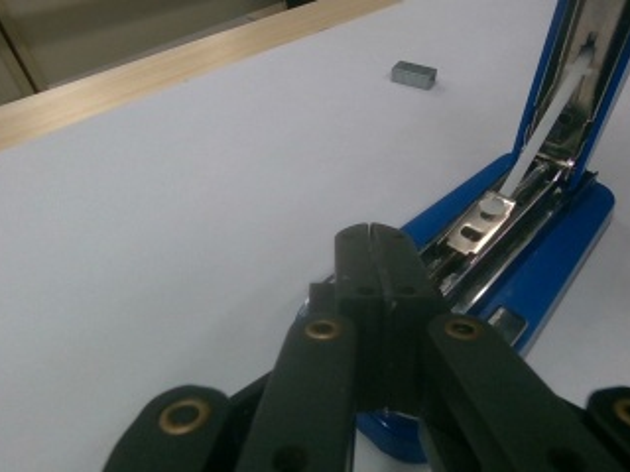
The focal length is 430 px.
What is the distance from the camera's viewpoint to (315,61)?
27.2cm

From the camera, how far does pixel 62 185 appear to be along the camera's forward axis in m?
0.193

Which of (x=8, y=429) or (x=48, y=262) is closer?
(x=8, y=429)

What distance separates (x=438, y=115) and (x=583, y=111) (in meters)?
0.103

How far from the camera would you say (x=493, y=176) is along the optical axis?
0.545 ft

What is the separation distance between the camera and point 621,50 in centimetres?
11.3

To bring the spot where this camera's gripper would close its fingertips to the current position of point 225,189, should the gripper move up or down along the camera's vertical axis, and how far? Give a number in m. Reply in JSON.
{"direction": "up", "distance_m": 0.028}

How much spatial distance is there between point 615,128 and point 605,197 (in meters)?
0.076

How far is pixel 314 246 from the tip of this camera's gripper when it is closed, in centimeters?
5.2

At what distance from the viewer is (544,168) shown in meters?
0.141

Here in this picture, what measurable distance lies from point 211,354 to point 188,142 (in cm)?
12.0

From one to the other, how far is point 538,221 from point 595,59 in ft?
0.162

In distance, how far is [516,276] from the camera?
13.4 cm

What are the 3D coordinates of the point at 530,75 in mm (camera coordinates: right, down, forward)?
(130, -97, 253)

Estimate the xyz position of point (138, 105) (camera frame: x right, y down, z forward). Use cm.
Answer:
(-9.8, -7.3, 24.1)

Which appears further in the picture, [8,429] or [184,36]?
[184,36]

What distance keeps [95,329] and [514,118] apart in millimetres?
214

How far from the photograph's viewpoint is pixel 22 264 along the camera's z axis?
0.530ft

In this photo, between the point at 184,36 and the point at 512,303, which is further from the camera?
the point at 184,36

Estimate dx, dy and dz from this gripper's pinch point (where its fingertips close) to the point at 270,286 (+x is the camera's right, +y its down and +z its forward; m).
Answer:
(-0.028, 0.010, 0.037)

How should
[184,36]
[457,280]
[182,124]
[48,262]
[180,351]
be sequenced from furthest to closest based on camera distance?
1. [184,36]
2. [182,124]
3. [48,262]
4. [180,351]
5. [457,280]

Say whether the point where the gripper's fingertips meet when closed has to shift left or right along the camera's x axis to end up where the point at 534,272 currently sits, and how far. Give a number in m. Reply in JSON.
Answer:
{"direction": "right", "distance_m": 0.058}

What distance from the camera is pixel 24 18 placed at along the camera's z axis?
3.517 ft

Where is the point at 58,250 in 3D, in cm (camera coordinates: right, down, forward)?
(-9.8, 0.6, 16.6)

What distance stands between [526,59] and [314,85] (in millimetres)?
138

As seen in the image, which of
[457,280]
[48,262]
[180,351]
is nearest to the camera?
[457,280]

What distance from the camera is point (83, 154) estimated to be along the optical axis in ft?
0.687
